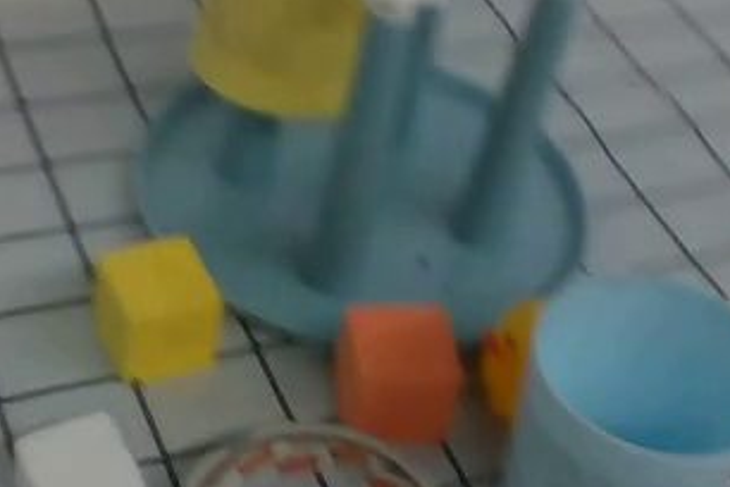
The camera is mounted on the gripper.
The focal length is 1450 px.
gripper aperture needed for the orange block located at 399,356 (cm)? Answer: About 4.6cm
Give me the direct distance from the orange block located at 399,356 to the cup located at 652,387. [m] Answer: About 0.085m
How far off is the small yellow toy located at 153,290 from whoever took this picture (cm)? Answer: About 50.4cm
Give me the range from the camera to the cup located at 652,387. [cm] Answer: About 48.3cm
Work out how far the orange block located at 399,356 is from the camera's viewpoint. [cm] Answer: About 49.6cm
